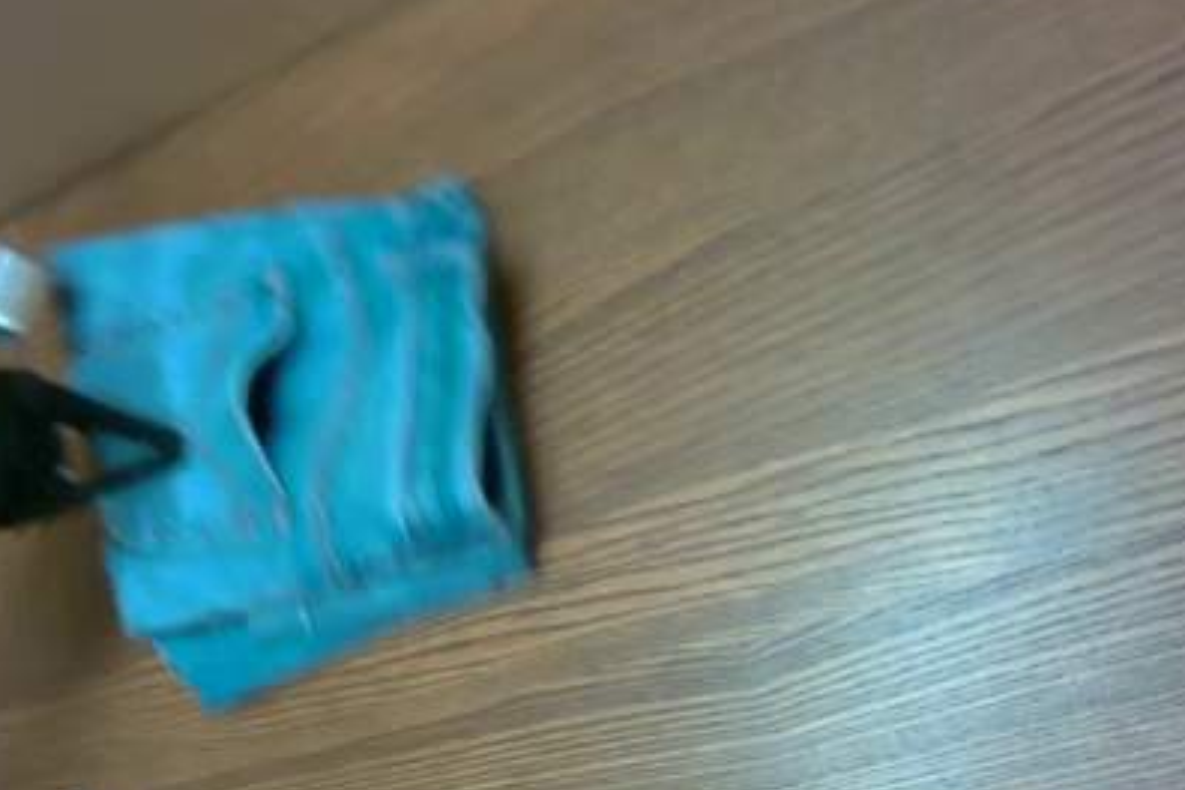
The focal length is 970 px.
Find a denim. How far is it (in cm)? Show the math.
Position in the image: (273, 327)
Endpoints: (262, 214), (341, 649)
Apparent span = √((341 − 262)² + (649 − 214)²) = 442 px
Real span ≈ 21.8 cm
Distance = focal length × real span / apparent span = 970 × 21.8 / 442 = 47.8 cm
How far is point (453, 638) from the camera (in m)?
0.469
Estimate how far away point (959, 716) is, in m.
0.365
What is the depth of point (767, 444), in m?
0.426
